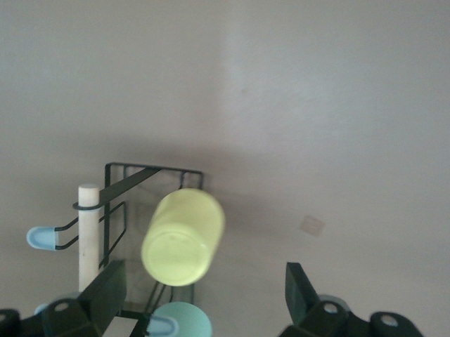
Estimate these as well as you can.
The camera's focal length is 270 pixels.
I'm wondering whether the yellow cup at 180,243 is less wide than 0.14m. Yes
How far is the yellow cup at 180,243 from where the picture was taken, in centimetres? 20.8
